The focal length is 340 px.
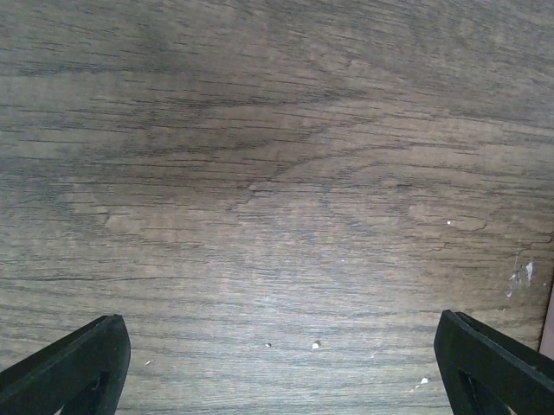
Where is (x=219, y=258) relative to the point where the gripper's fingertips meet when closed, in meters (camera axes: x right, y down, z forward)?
(-0.028, -0.013, 0.058)

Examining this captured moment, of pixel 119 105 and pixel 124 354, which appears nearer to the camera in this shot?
pixel 124 354

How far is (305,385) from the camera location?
0.171 meters

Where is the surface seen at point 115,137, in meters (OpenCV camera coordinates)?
(-0.067, -0.030, 0.138)

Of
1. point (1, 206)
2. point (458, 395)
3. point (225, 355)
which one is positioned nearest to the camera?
point (458, 395)

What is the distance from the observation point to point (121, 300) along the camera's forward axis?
14.8 cm

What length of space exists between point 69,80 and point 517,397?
16.9cm

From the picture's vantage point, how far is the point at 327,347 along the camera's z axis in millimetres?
170

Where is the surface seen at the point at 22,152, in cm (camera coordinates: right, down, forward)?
(-10.2, -2.3, 13.2)

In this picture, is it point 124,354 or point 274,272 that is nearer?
point 124,354

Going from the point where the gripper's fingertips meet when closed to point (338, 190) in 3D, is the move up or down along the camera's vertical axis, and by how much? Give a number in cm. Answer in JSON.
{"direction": "up", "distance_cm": 4.4}

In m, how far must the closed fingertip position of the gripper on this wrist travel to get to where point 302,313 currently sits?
0.072

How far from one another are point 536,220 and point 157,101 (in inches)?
8.00

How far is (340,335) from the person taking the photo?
171 millimetres

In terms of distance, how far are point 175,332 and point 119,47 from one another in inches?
4.87

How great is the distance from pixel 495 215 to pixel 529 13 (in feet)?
0.333

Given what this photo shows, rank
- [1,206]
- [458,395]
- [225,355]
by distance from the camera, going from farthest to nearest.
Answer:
[225,355]
[1,206]
[458,395]

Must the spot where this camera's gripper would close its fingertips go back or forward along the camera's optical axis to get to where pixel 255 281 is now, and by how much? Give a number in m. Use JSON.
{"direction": "forward", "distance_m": 0.063}

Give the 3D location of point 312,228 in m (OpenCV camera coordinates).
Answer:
(0.015, 0.009, 0.160)

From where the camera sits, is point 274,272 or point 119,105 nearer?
point 119,105

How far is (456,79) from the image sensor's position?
6.44 inches

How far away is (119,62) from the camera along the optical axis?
0.440 ft

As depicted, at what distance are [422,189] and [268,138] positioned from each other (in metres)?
0.081

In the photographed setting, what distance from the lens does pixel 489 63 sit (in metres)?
0.166

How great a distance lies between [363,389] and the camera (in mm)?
178

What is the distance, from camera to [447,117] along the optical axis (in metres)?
0.166

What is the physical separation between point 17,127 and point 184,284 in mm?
91
